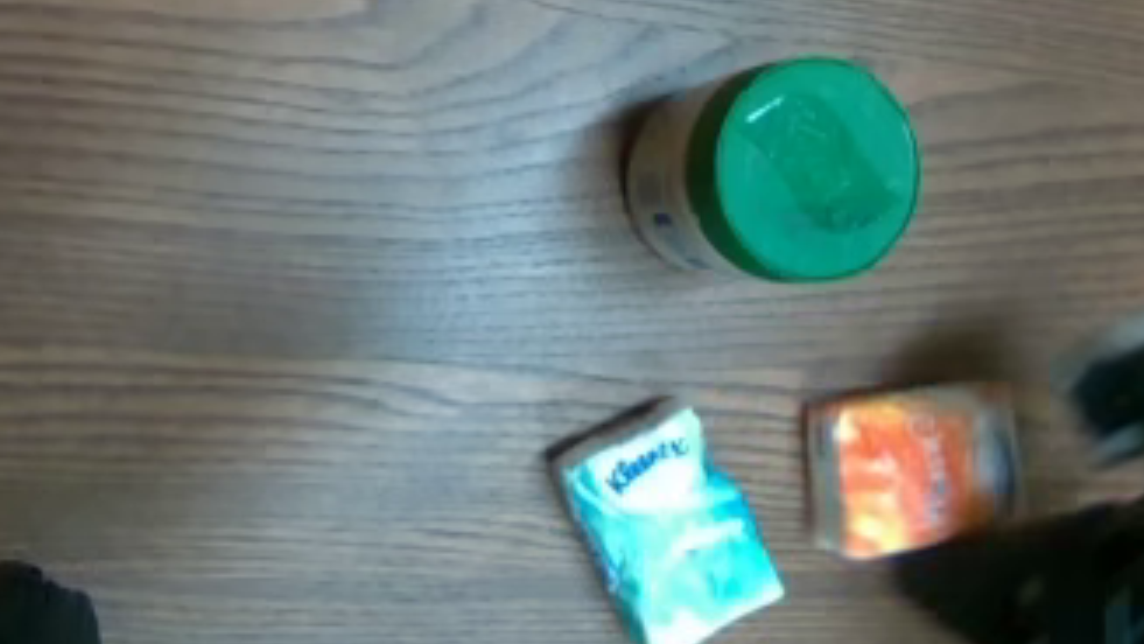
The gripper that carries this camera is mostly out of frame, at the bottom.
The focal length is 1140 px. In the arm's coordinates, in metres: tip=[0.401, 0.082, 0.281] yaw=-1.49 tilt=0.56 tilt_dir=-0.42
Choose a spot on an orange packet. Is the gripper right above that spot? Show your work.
Orange packet: at (918, 460)
Going straight down, the gripper lands at: (348, 353)
Offset right in the image ≈ 0.196 m
Offset up in the image ≈ -0.039 m
Image right, in the arm's axes = (cos(yaw), sin(yaw)) = (cos(-1.49), sin(-1.49)) = (0.081, -0.997)
Image up, in the arm's axes = (-sin(yaw), cos(yaw)) = (0.997, 0.081)
Move = offset right × image right + offset up × image up = 0.196 × (0.081, -0.997) + (-0.039) × (0.997, 0.081) = (-0.023, -0.199) m
Target = tip + move = (0.401, 0.082) + (-0.023, -0.199) = (0.378, -0.117) m
Distance to move = √((-0.023)² + (-0.199)²) = 0.200 m
Lined up (within 0.02 m)? 0.200 ≥ 0.02, so no
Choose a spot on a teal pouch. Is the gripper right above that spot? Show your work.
Teal pouch: at (659, 509)
Going straight down, the gripper lands at: (348, 353)
Offset right in the image ≈ 0.097 m
Offset up in the image ≈ -0.049 m
Image right, in the arm's axes = (cos(yaw), sin(yaw)) = (cos(-1.49), sin(-1.49)) = (0.081, -0.997)
Image up, in the arm's axes = (-sin(yaw), cos(yaw)) = (0.997, 0.081)
Move = offset right × image right + offset up × image up = 0.097 × (0.081, -0.997) + (-0.049) × (0.997, 0.081) = (-0.041, -0.101) m
Target = tip + move = (0.401, 0.082) + (-0.041, -0.101) = (0.360, -0.019) m
Distance to move = √((-0.041)² + (-0.101)²) = 0.109 m
Lined up (within 0.02 m)? 0.109 ≥ 0.02, so no
